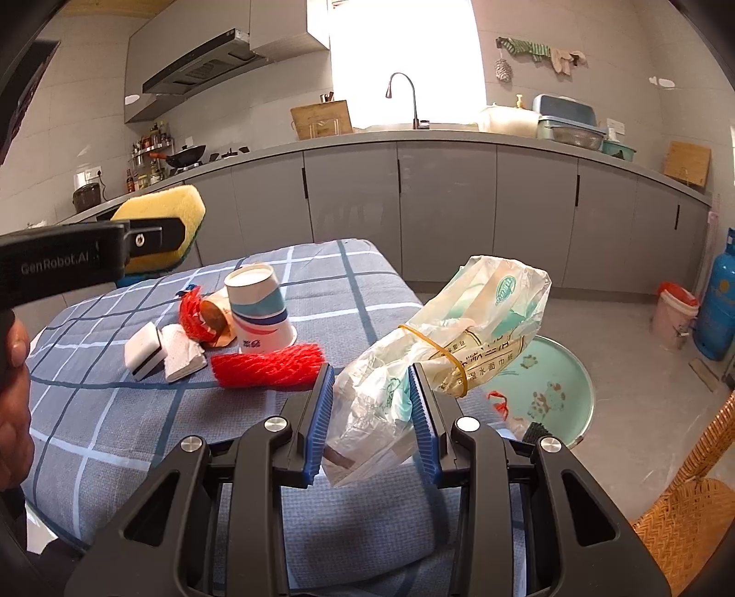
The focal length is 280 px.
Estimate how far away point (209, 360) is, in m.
0.280
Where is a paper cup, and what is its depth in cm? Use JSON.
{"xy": [264, 328], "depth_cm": 26.6}
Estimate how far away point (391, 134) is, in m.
1.027
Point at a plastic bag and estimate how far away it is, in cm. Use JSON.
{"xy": [486, 316], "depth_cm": 13.8}
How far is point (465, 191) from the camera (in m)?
1.088
